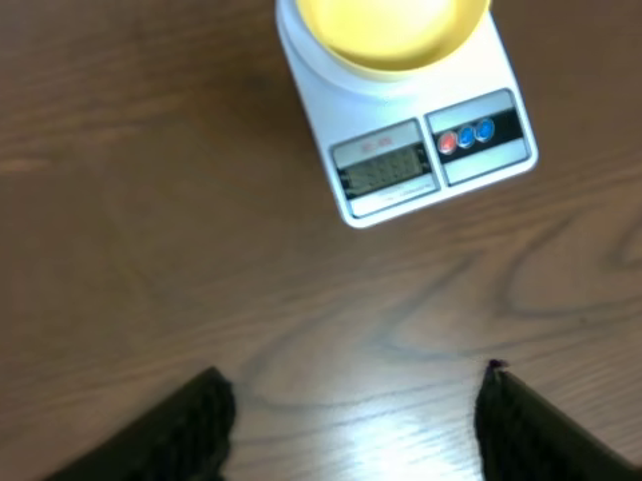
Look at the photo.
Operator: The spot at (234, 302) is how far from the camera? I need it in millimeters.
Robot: approximately 331 millimeters
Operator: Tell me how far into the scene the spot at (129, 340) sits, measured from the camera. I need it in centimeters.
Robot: approximately 33.5 centimeters
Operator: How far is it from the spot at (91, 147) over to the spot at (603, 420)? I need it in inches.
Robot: approximately 17.3 inches
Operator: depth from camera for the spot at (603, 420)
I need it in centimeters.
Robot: approximately 30.9 centimeters
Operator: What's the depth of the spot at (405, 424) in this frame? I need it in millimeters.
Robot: approximately 319 millimeters
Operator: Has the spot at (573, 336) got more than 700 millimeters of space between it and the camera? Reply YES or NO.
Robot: NO
